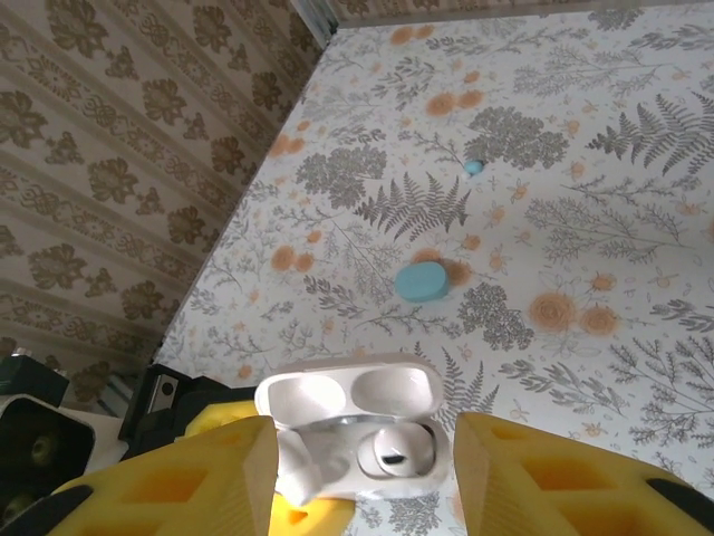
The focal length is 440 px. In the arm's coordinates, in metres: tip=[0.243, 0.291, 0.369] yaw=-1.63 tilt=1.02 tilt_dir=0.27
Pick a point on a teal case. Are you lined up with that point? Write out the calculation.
Teal case: pixel (422, 281)
Spot straight below the gripper: (437, 452)
Offset right in the picture ≈ -0.091 m
Offset up in the picture ≈ 0.201 m
Picture right, in the arm's axes = (cos(yaw), sin(yaw)) = (cos(-1.63), sin(-1.63)) = (-0.059, -0.998)
Picture up, in the arm's axes = (-sin(yaw), cos(yaw)) = (0.998, -0.059)
Move = offset right × picture right + offset up × picture up = -0.091 × (-0.059, -0.998) + 0.201 × (0.998, -0.059) = (0.206, 0.079) m
Goal = tip + move = (0.243, 0.291) + (0.206, 0.079) = (0.449, 0.370) m
Length of the move = √(0.206² + 0.079²) = 0.221 m
Lined up (within 0.02 m)? 0.221 ≥ 0.02, so no
